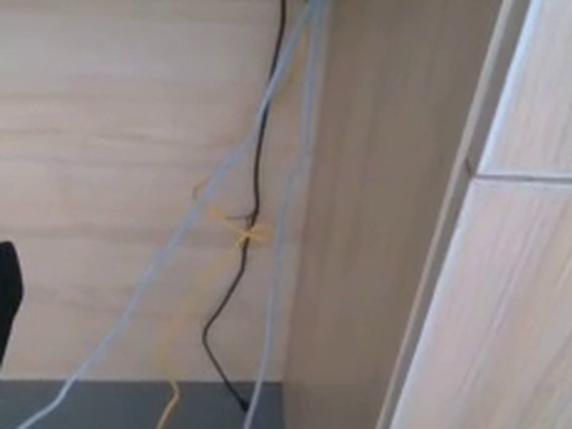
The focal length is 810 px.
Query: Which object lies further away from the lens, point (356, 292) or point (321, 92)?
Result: Point (321, 92)
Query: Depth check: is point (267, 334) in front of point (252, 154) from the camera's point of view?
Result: No
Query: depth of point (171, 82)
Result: 37.0 in
